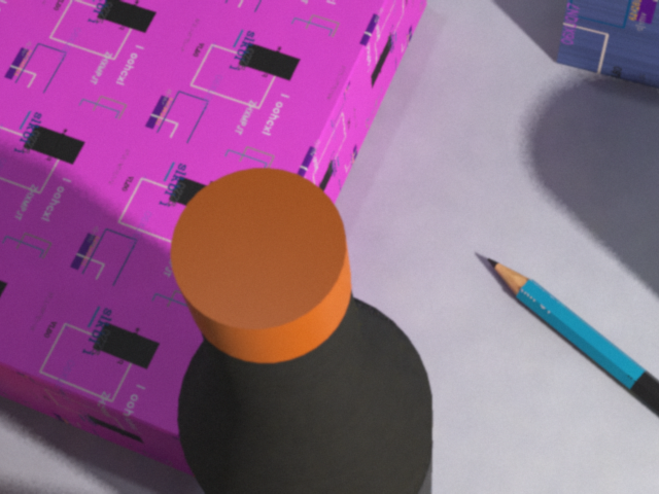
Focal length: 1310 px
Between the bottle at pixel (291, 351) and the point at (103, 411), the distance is 7.5 inches.
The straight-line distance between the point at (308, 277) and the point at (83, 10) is 10.5 inches.
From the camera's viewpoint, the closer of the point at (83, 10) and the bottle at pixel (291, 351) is the bottle at pixel (291, 351).
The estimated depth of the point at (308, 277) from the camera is 8.6 inches.
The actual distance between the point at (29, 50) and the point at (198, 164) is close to 3.0 inches.
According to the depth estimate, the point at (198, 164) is 16.9 inches from the camera.
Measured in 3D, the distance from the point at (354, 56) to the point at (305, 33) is 0.8 inches.
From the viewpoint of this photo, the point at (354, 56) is 17.4 inches away.
